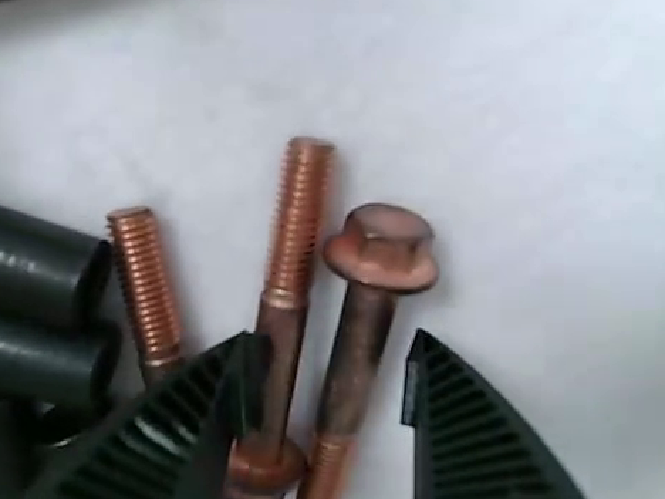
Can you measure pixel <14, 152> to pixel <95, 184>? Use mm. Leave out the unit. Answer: 17
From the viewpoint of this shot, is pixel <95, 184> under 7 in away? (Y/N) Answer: Y
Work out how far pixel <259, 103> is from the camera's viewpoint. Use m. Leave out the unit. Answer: 0.120
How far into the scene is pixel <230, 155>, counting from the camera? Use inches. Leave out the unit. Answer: 4.9
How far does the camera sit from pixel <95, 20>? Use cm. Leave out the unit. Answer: 11.6
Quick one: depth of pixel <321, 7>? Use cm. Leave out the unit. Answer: 11.5
